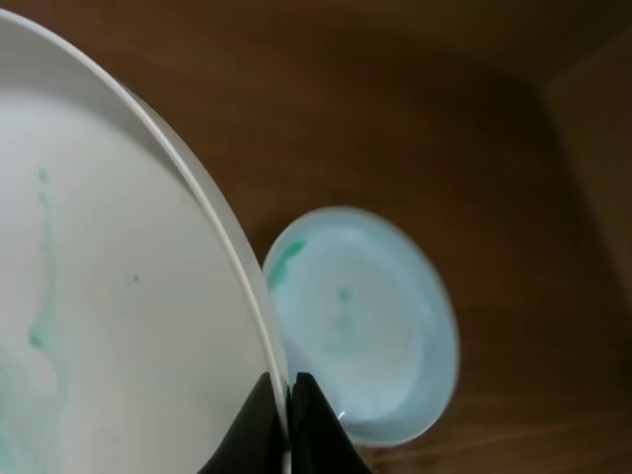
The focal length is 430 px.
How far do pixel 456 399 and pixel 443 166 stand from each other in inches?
10.94

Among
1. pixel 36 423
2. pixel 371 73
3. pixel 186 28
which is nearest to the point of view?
pixel 36 423

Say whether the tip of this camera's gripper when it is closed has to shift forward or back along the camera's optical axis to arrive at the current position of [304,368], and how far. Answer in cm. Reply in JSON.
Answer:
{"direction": "forward", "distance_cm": 22.0}

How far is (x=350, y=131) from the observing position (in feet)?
1.548

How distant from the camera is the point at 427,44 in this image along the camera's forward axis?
629 millimetres

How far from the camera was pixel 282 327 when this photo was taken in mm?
317

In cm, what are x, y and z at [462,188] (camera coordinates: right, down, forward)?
(18.0, -5.9, 54.1)

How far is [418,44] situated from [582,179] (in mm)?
338

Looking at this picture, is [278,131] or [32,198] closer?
[32,198]

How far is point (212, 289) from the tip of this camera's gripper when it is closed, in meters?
0.028

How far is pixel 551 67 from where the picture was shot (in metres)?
0.724

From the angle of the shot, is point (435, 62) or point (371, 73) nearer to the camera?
point (371, 73)

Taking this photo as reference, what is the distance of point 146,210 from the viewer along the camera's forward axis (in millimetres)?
98

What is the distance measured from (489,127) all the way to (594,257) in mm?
243

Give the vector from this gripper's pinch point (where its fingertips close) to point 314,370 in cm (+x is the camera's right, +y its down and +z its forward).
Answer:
(0.5, 6.5, 22.3)

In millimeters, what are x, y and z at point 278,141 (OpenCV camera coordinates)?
(-36, -91, 407)

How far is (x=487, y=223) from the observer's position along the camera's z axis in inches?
21.16

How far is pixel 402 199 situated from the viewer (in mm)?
468

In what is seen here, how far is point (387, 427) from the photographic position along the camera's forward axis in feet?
1.086

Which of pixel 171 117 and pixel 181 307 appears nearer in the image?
pixel 181 307

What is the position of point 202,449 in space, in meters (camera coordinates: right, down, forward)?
(-0.029, 0.054, 0.106)

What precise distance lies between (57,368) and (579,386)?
54.7cm

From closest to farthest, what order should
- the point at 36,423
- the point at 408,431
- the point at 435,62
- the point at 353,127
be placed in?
1. the point at 36,423
2. the point at 408,431
3. the point at 353,127
4. the point at 435,62

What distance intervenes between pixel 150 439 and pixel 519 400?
419 mm

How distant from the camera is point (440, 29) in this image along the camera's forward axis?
611mm

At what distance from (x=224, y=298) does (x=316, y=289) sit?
0.254 meters

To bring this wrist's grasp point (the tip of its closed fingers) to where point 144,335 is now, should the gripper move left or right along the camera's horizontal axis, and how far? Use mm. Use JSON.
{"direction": "left", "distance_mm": 36}
